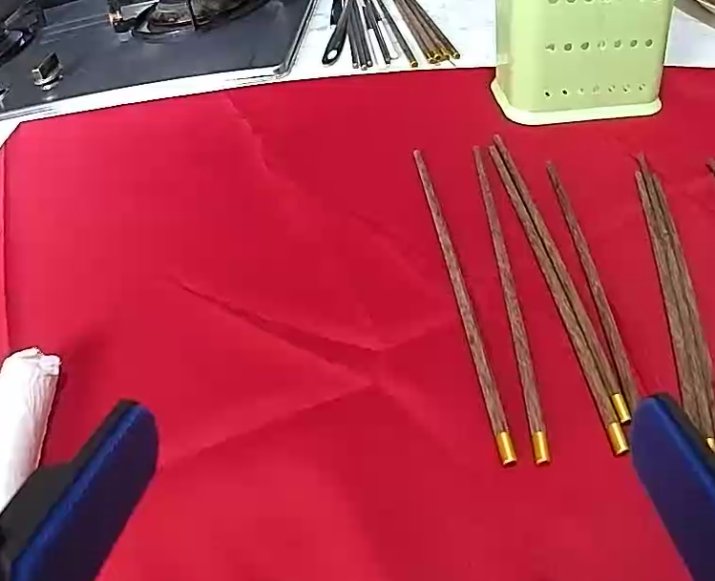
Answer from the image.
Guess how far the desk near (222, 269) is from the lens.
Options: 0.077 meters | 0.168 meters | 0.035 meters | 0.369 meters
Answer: 0.369 meters
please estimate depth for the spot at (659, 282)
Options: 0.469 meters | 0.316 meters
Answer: 0.316 meters
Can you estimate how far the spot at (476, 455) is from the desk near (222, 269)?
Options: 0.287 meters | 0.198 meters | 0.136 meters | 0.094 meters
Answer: 0.198 meters
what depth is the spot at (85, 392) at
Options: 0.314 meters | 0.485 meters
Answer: 0.314 meters
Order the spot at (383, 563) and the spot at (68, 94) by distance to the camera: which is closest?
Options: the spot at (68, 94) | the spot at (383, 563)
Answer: the spot at (383, 563)
